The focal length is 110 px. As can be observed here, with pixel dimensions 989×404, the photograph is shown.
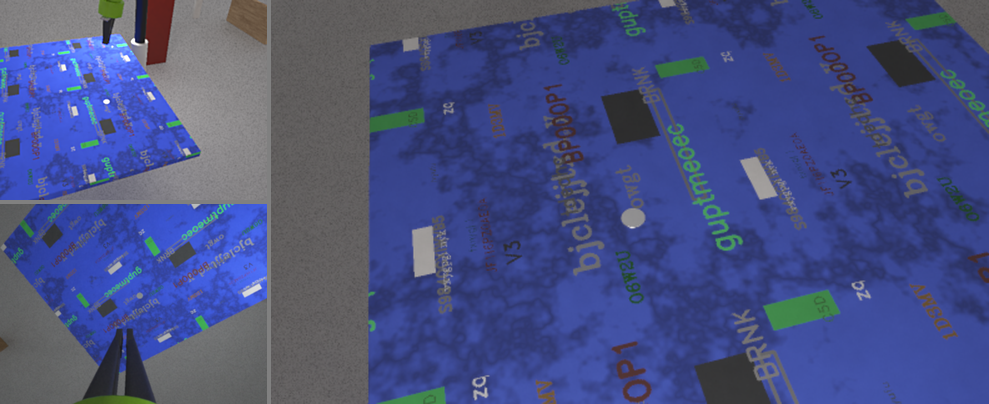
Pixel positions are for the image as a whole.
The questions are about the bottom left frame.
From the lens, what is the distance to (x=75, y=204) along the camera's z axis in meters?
0.350

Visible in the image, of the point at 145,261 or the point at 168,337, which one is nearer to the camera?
the point at 145,261

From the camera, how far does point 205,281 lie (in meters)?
0.371

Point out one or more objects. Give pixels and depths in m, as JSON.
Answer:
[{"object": "coin", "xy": [139, 295], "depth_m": 0.401}]

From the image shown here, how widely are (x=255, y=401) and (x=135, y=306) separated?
195.2 centimetres

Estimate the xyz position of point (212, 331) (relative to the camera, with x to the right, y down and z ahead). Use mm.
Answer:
(794, 274, 1173)

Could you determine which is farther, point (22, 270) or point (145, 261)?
point (22, 270)

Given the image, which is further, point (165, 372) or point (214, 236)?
point (165, 372)

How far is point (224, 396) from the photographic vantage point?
1.349 m

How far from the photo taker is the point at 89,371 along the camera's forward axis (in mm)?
1460

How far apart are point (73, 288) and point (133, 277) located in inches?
8.98

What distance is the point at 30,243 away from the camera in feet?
1.293

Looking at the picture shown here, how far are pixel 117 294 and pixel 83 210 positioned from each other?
11.33 inches

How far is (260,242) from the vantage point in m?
0.332

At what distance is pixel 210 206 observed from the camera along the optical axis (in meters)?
0.321

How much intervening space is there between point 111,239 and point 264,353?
1.744m

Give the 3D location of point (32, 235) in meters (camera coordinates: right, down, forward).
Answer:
(-0.356, -0.239, 0.387)

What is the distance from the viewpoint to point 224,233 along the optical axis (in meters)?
0.334
